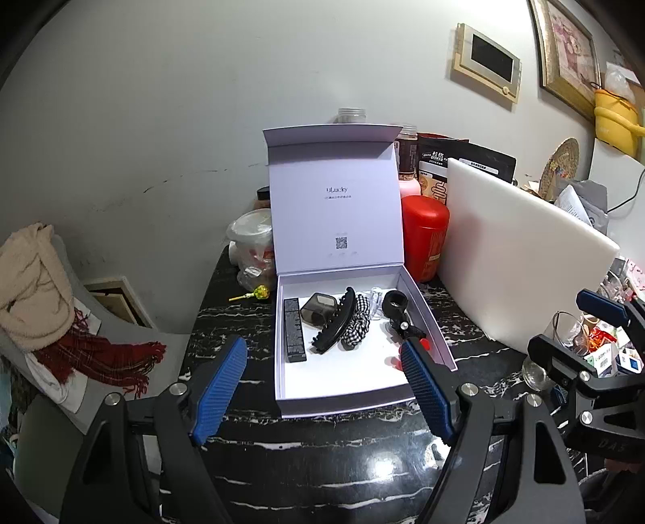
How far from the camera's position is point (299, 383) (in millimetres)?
312

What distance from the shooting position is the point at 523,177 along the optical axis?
0.557m

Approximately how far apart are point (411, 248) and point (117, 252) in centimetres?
85.3

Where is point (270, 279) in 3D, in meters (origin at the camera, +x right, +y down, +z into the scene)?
(-0.093, 0.013, 0.446)

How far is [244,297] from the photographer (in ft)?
1.446

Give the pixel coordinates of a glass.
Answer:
(564, 335)

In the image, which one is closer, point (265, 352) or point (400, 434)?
point (400, 434)

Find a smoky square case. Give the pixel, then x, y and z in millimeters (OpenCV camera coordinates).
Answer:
(319,309), at (-4, 57, 378)

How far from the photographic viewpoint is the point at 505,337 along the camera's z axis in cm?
32.6

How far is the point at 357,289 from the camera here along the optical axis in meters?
0.445

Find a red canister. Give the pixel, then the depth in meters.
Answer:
(425, 238), 0.401 meters

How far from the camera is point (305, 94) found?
0.430 meters

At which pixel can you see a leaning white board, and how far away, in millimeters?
[516,258], 277 millimeters

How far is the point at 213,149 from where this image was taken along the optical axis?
1.590ft

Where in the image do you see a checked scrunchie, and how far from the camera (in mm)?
[357,325], 362 mm

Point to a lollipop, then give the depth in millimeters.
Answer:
(258, 293), 436 millimeters

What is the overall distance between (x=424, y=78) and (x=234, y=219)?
1.945 ft

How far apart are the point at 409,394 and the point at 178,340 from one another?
73.2 cm

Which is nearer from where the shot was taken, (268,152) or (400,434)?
(400,434)

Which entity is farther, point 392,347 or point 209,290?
point 209,290

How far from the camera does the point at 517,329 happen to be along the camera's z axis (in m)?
0.303

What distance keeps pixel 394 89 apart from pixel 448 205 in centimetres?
29.8

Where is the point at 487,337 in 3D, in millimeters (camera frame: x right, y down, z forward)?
(287, 113, 347)
